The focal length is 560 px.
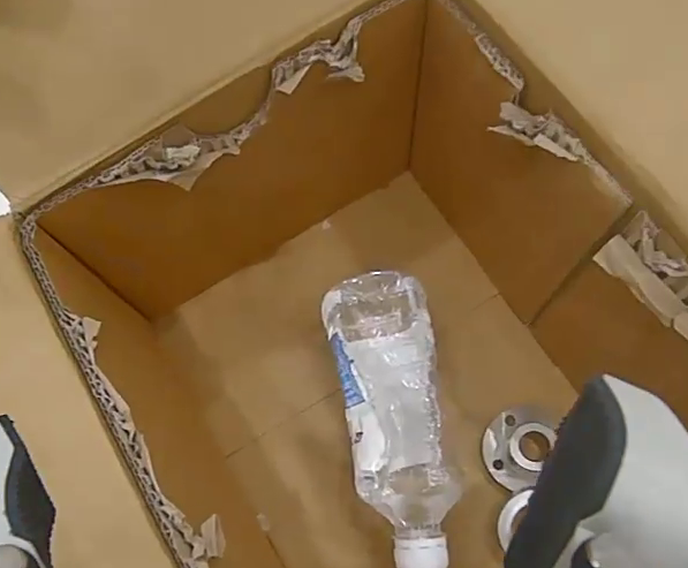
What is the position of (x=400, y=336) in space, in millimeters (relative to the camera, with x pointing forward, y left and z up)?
(349, -33, -37)

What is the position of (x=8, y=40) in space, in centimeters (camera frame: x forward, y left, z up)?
(25.3, 15.0, 10.8)

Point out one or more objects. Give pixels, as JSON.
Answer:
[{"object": "crushed clear bottle", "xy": [397, 418]}]

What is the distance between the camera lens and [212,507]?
265mm

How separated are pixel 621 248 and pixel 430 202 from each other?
0.178 metres

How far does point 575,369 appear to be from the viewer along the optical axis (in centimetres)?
35.4

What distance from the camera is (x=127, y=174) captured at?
0.279 metres

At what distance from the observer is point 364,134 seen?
0.369m

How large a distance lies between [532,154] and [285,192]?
0.154 meters

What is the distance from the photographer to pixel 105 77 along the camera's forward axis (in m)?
0.264

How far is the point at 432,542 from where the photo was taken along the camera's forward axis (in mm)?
318

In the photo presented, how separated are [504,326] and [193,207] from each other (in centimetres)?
21.8

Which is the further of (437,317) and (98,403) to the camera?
(437,317)

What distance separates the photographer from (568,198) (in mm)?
287

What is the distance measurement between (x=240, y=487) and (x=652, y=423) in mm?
311

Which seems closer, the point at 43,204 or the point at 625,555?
the point at 625,555

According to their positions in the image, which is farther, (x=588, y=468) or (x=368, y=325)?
(x=368, y=325)

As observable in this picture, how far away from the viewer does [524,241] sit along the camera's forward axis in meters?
0.339
